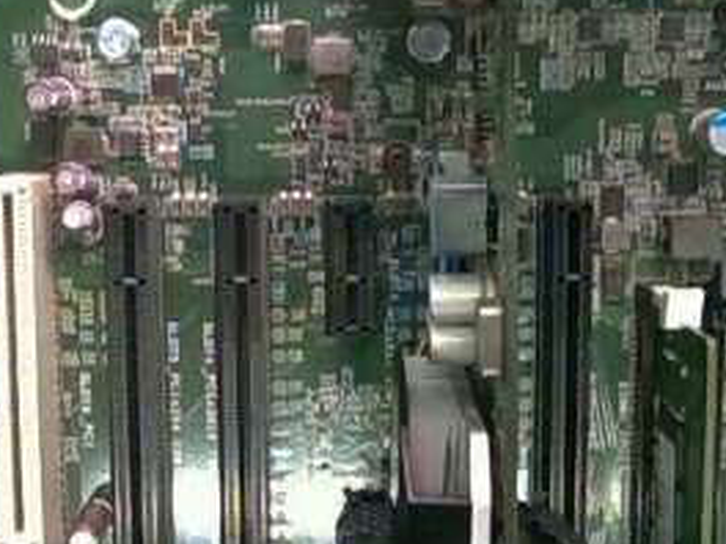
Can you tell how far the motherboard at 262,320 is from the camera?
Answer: 211 mm
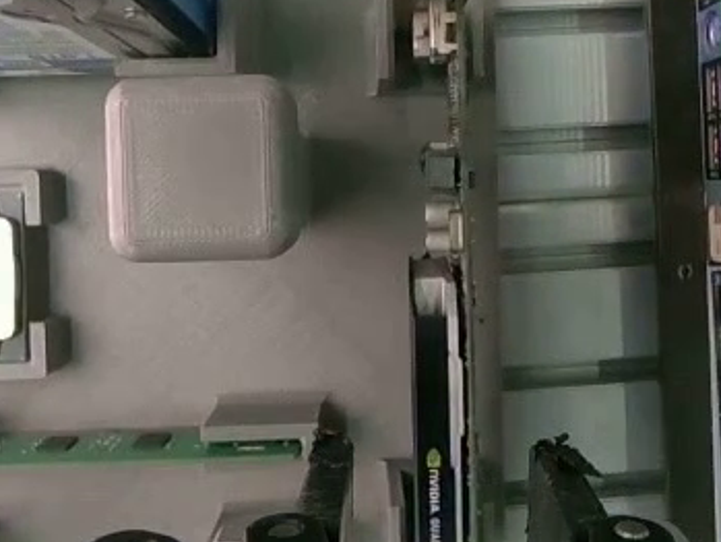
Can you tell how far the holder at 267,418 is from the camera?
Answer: 257 mm
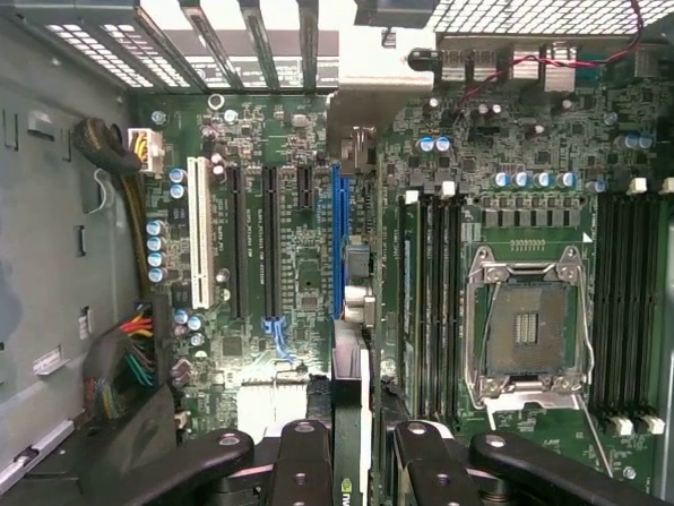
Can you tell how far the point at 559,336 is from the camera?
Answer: 280 mm
